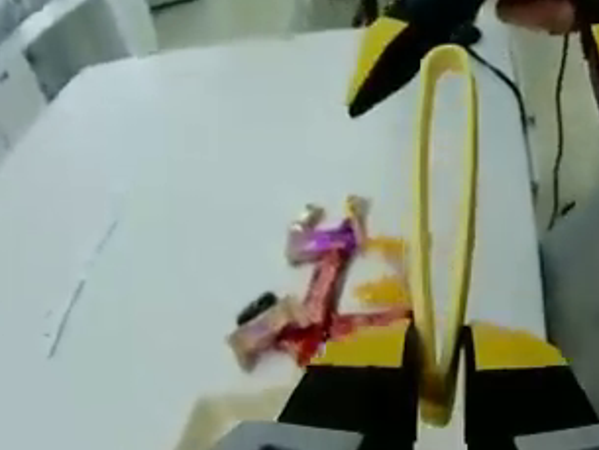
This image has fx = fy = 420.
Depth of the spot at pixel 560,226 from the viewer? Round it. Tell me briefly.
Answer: I'd say 0.35m.
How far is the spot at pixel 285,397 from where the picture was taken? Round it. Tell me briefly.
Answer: Close to 0.35m.
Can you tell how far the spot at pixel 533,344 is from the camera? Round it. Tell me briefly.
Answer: Roughly 0.09m from the viewpoint.
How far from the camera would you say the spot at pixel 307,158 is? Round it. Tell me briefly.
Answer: Looks like 0.57m.
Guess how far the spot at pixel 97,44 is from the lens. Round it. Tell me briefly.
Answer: It's roughly 2.62m from the lens.
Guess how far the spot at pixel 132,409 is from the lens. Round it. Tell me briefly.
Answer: It's roughly 0.40m from the lens.
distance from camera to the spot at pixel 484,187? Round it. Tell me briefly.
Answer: Roughly 0.44m.
